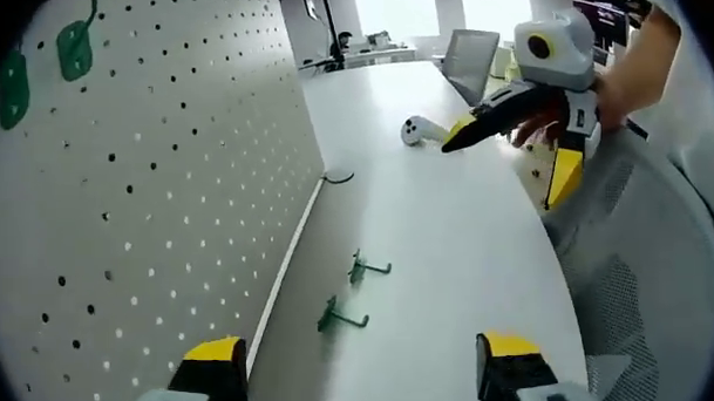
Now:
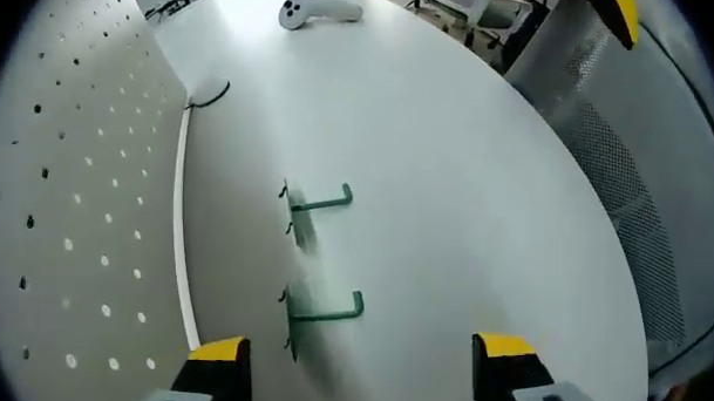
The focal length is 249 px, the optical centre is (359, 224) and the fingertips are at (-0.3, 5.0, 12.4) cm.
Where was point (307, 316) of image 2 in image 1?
[337, 314]
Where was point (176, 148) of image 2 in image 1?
[305, 205]
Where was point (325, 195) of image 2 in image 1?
[377, 264]
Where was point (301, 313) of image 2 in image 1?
[335, 311]
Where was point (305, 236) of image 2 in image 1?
[356, 279]
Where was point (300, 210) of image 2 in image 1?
[359, 266]
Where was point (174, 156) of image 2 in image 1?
[303, 207]
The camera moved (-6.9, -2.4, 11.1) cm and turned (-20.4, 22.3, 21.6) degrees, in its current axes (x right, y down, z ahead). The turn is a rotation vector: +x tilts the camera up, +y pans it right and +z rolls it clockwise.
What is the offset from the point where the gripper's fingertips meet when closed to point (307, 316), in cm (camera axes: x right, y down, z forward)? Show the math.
Match in image 1: (337, 314)
Lens distortion: small
Corrected for the turn = (337, 314) rotated by (20.4, -22.3, -21.6) degrees = (258, 247)
Shift in y = 247 - 316 = -69 px
Pixels from centre = 247 - 224 = 23 px
Depth = (focal length · move down - pixels from centre · move ahead) / shift = (249 · (-2.4) - 23 · 11.1) / (-69) = (-597.6 - 255.3) / (-69) = -852.9 / (-69) = 12.4 cm
Right of the camera ≈ -2.7 cm
Down from the camera ≈ 4.9 cm
Offset = (right, down, depth) - fingertips = (-2.7, 4.9, 12.4) - (-0.3, 5.0, 12.4) = (-2.4, -0.1, 0.0) cm
Between the fingers? maybe
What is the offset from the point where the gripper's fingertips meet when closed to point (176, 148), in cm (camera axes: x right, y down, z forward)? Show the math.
Match in image 1: (305, 205)
Lens distortion: too large to triangulate
Depth ≈ 18.3 cm
Right of the camera ≈ -17.6 cm
Down from the camera ≈ -7.3 cm
Offset = (right, down, depth) - fingertips = (-17.6, -7.3, 18.3) - (-0.3, 5.0, 12.4) = (-17.3, -12.3, 5.9) cm
Between the fingers? no
